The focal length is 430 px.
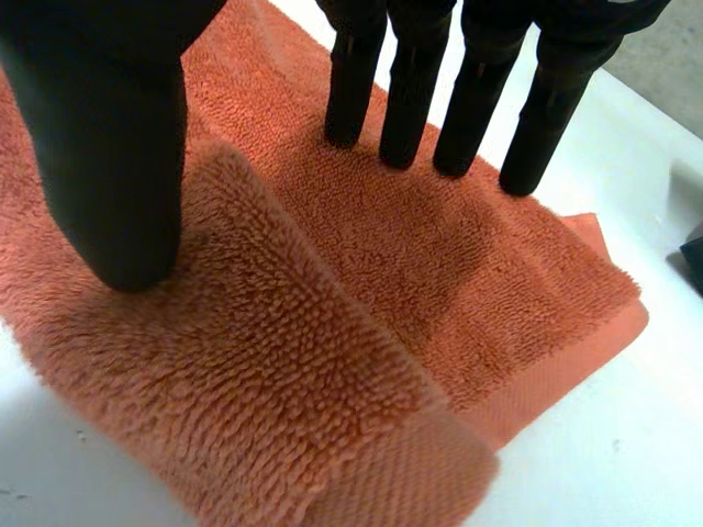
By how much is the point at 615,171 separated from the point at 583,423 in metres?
0.266

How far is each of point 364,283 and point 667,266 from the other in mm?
234

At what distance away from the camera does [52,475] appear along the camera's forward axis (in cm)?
11.2

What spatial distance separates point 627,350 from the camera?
0.679ft

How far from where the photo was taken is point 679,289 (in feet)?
0.878

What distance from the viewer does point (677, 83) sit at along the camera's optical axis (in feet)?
1.881

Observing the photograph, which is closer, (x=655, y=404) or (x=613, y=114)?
(x=655, y=404)

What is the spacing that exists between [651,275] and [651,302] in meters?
0.030

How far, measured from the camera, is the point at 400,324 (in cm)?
16.0

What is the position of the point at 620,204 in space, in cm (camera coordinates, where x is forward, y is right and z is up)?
(31.6, 20.1, 4.1)

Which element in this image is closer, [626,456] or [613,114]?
[626,456]

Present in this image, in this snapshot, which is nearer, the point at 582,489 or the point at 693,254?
the point at 582,489

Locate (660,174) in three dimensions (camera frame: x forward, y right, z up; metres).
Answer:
(0.395, 0.289, 0.079)

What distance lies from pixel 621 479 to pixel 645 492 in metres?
0.010

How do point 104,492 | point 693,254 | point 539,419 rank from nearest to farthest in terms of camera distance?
point 104,492 → point 539,419 → point 693,254

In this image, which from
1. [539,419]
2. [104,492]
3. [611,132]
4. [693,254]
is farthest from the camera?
[611,132]

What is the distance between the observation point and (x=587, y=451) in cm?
16.2

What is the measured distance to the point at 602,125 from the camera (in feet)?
1.384

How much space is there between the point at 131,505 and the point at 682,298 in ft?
0.999

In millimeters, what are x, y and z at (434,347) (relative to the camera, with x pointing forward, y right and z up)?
(155, 31, -31)

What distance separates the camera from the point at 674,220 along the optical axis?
336 mm

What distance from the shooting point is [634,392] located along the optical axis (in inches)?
7.51

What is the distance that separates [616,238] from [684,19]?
463mm
